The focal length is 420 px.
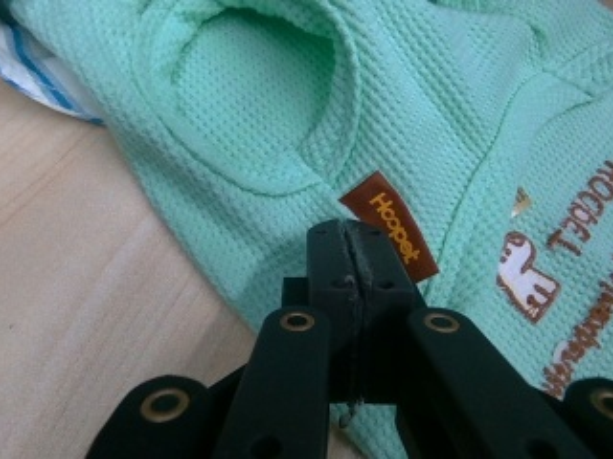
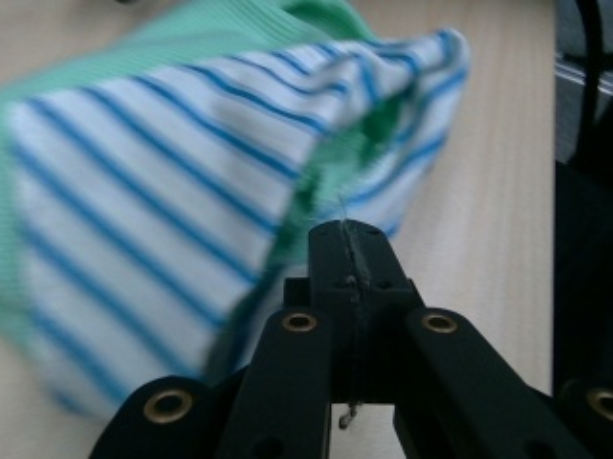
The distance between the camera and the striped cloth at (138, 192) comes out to 0.098 m.
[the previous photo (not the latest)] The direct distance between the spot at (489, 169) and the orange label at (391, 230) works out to 0.050 m.
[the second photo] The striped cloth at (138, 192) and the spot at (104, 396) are 0.047 m apart.
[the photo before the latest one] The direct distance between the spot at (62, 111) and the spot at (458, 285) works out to 0.122 m.
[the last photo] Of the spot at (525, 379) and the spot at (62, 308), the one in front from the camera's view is the spot at (62, 308).
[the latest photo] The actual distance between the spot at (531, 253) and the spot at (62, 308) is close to 0.161 m.
